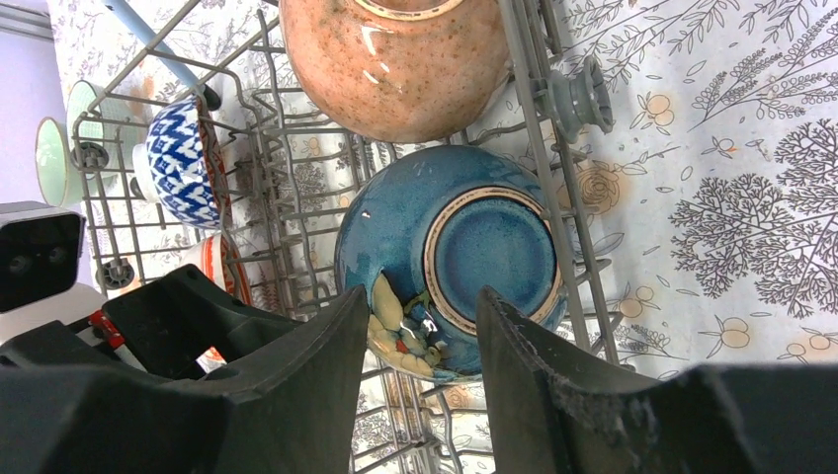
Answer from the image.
lateral delta fingertips to the dark blue glazed bowl seen at <444, 234>
Measure in centimetres. Reply in plain English. -> The left/right gap between the gripper fingers and the dark blue glazed bowl seen at <444, 234> measures 0.9 cm right.
What left-right shift would put the TCP in line with the speckled brown bowl seen at <399, 61>? Measure in centimetres. Reply in plain English. -> Centering the tool tip on the speckled brown bowl seen at <399, 61> calls for a sideways translation of 0.9 cm left.
How much more forward travel do the fingers need to be level with the dark blue glazed bowl seen at <444, 234>? Measure in centimetres. Reply in plain English. -> The remaining forward travel before the fingers are even with the dark blue glazed bowl seen at <444, 234> is 2.7 cm.
What's the forward offset of the speckled brown bowl seen at <399, 61> from the fingertips along the tool axis? Measure in centimetres. Reply in plain English. -> In the gripper's forward direction, the gap from the tips to the speckled brown bowl seen at <399, 61> measures 9.6 cm.
